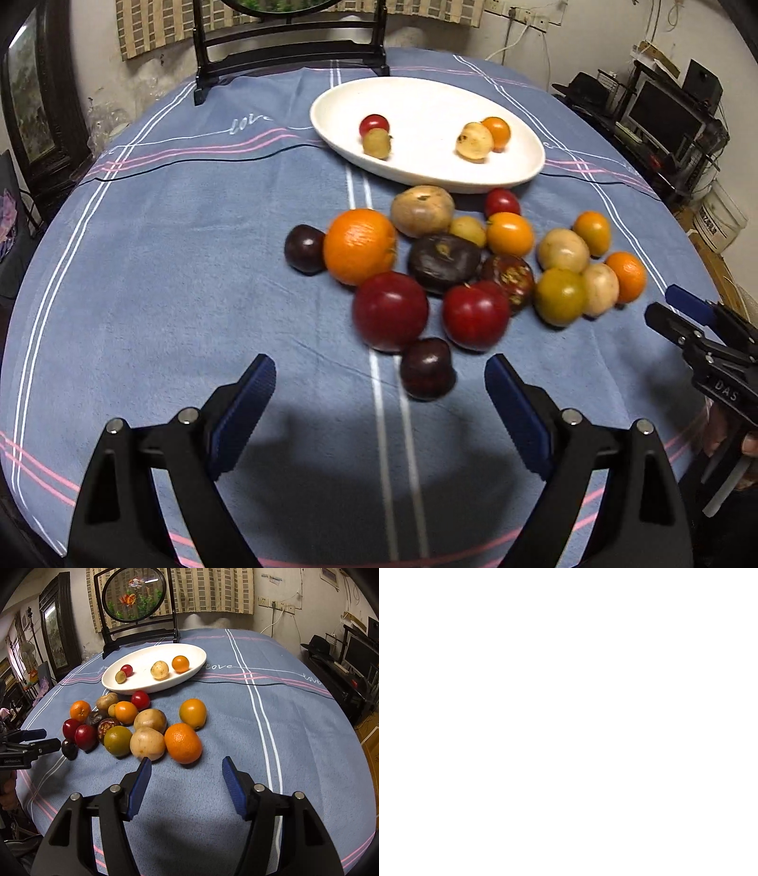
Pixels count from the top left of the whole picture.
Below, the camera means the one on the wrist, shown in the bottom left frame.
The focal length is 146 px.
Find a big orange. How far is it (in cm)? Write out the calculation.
Location: (183, 743)
Edges: (171, 725), (193, 762)
Apparent size = √((193 - 171)² + (762 - 725)²) = 43 px
Physical size ≈ 4.4 cm
Distance from the camera = focal length · physical size / apparent size = 146 · 4.4 / 43 = 14.9 cm
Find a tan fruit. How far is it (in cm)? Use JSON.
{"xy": [147, 743], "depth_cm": 14.8}
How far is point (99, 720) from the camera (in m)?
0.201
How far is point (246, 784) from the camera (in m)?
0.079
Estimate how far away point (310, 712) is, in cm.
18.8
